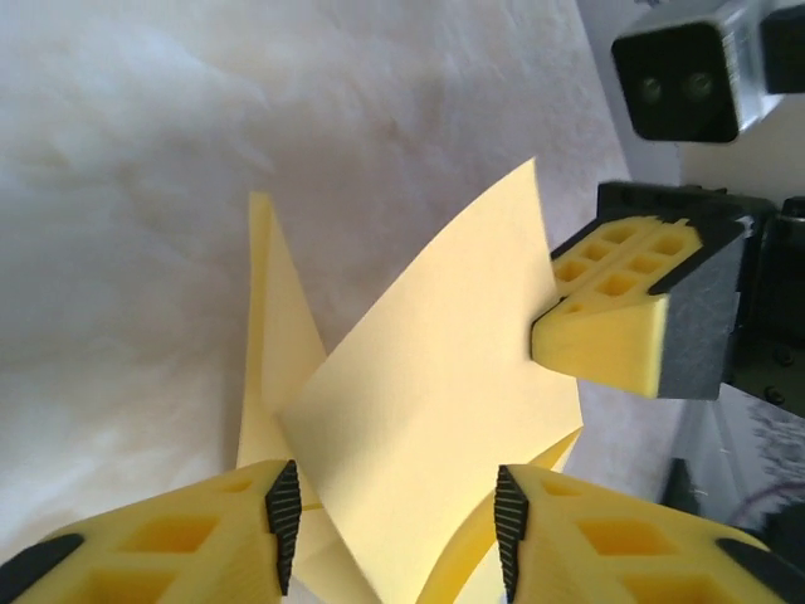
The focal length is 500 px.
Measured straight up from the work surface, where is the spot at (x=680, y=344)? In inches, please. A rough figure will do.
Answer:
4
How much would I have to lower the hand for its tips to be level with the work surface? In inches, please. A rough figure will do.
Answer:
3
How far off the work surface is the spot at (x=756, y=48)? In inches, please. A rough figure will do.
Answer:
6
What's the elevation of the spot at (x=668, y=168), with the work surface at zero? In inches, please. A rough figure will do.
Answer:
1
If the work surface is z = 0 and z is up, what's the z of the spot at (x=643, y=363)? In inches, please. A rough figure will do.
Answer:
4
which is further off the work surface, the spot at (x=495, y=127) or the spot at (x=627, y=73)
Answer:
spot at (x=627, y=73)
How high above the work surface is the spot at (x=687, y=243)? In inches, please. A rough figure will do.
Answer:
5
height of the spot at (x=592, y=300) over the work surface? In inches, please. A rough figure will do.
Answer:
4
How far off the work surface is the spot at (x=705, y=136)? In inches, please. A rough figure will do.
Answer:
5
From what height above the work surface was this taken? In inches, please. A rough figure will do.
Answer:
6
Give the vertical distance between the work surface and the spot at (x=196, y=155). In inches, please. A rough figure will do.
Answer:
0
